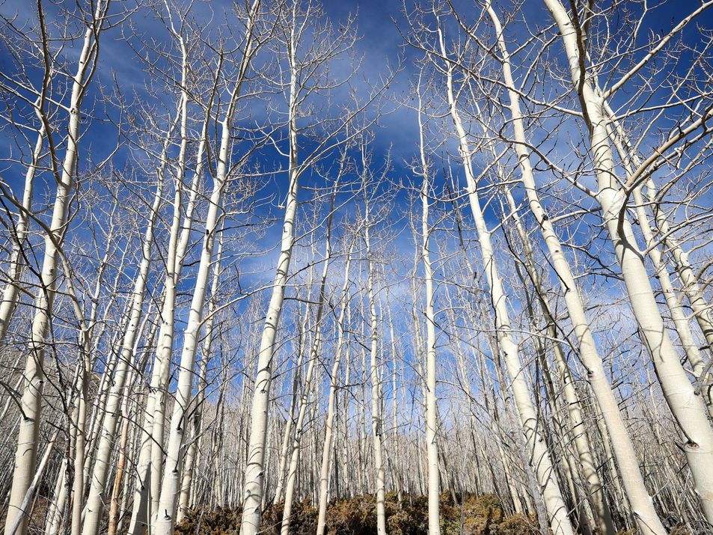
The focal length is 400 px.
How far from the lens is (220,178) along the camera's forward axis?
11.3 feet

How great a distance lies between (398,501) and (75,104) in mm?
10236

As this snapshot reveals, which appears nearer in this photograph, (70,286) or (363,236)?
(70,286)

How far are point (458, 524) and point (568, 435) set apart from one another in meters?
5.59

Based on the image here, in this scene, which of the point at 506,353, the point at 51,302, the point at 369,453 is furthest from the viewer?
the point at 369,453

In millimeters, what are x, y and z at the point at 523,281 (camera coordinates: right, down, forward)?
(1342, 116, 3321)

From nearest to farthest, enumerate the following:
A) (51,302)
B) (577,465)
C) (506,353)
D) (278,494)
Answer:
(51,302), (577,465), (506,353), (278,494)

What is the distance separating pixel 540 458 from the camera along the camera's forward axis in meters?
3.10

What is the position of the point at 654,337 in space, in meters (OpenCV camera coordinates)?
(1.41, 0.33, 1.97)

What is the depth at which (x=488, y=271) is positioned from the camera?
14.1ft

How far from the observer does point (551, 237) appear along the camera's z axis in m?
2.88

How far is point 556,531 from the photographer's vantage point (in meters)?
3.07

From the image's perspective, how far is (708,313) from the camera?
418 cm

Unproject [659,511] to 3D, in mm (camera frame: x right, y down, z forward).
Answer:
(6864, 5544, 9456)

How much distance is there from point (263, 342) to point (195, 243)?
156cm

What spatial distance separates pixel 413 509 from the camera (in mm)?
9400

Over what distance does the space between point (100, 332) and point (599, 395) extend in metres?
6.87

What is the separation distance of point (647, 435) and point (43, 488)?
2216 centimetres

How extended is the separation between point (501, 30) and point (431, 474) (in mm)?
4961

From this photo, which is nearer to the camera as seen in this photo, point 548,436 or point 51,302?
point 51,302

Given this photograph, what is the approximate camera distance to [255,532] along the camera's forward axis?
2.67m

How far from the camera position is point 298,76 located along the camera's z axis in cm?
418
